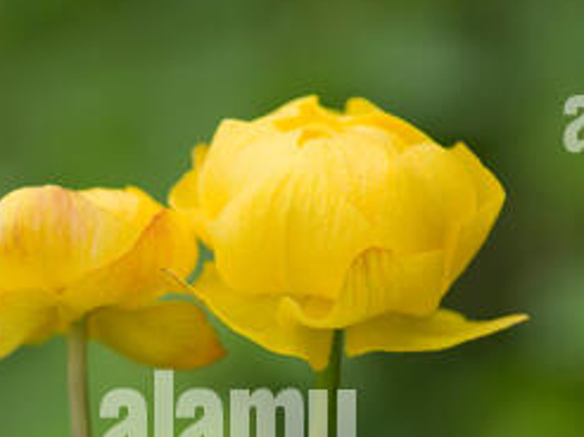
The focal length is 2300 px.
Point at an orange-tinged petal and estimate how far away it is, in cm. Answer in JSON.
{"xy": [421, 331], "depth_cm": 29.8}
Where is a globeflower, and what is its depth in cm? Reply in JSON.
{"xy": [321, 298], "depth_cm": 29.2}
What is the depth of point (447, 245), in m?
0.286
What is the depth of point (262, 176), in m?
0.285
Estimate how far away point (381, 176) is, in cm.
28.1
